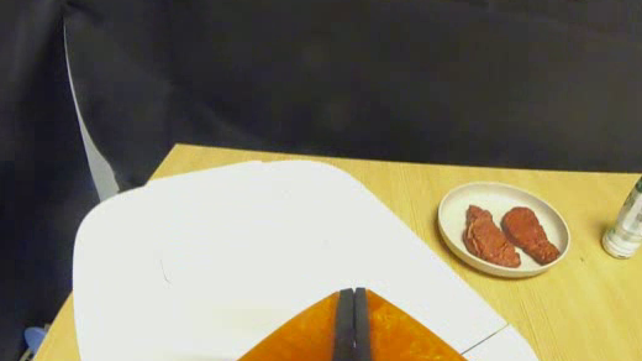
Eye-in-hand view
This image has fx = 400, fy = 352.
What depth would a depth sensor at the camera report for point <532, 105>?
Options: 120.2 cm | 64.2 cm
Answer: 64.2 cm
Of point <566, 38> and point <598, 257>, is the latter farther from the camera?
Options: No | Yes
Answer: No
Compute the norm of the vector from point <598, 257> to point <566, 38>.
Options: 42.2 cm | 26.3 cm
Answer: 42.2 cm
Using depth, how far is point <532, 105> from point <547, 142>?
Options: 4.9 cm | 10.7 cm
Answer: 10.7 cm
